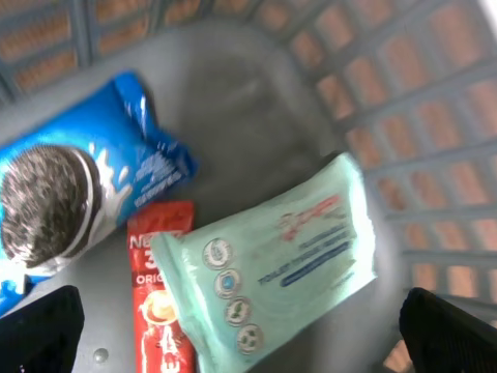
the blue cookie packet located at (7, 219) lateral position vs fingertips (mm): left by 87
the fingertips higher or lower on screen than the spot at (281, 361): higher
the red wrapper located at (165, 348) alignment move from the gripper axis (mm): left by 33, down by 62
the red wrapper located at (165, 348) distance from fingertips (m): 0.078
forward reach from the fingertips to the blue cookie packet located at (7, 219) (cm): 3.7
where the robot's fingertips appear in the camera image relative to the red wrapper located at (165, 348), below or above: above
